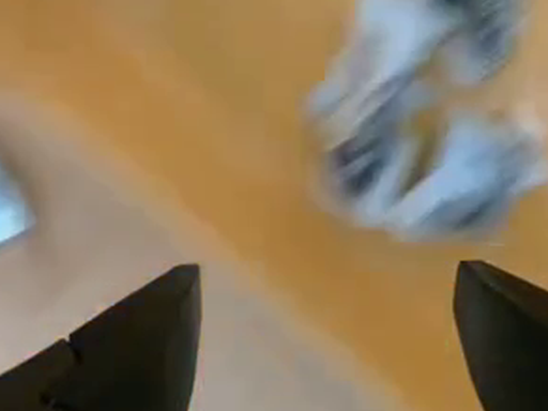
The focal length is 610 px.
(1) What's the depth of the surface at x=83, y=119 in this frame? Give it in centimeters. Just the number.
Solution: 17.9
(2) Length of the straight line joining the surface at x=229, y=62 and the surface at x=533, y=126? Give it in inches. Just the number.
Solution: 3.6
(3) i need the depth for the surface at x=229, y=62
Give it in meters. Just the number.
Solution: 0.173
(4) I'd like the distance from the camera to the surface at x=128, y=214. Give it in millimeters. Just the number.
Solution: 190
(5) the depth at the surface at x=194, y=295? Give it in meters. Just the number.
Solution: 0.097
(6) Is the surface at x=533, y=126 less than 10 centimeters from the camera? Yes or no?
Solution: no
